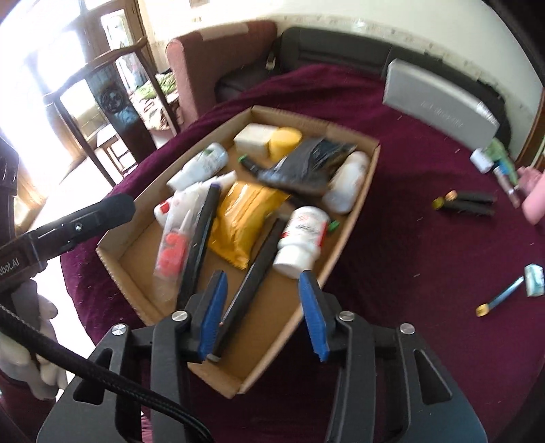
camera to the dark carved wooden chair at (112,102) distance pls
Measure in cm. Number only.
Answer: 50.7
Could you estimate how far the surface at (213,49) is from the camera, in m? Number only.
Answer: 0.932
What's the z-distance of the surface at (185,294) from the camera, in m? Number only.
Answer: 0.161
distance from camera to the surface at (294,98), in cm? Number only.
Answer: 35.9
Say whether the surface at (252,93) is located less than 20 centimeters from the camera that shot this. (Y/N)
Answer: N.
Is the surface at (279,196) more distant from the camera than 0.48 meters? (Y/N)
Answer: N.
